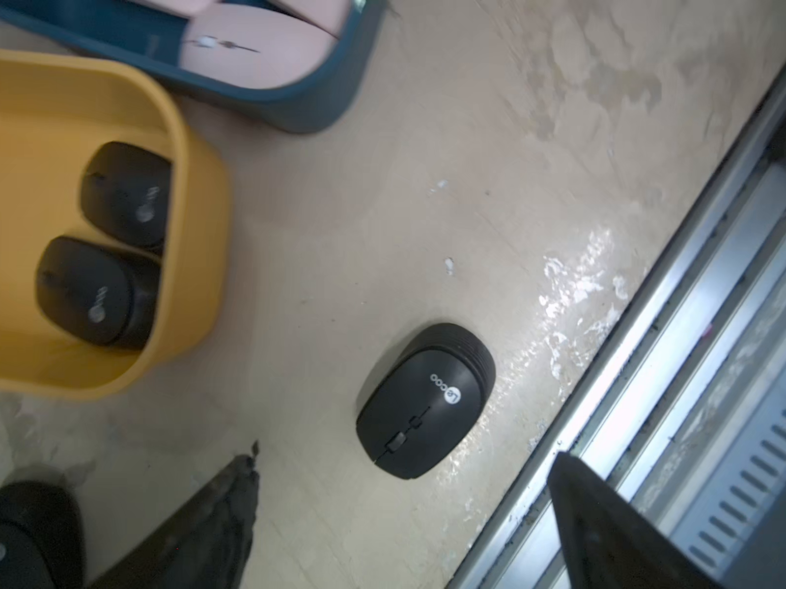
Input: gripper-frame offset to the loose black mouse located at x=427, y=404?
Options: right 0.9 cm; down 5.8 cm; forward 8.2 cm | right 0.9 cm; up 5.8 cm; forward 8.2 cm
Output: right 0.9 cm; down 5.8 cm; forward 8.2 cm
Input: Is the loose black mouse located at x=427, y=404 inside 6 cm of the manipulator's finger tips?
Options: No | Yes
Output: No
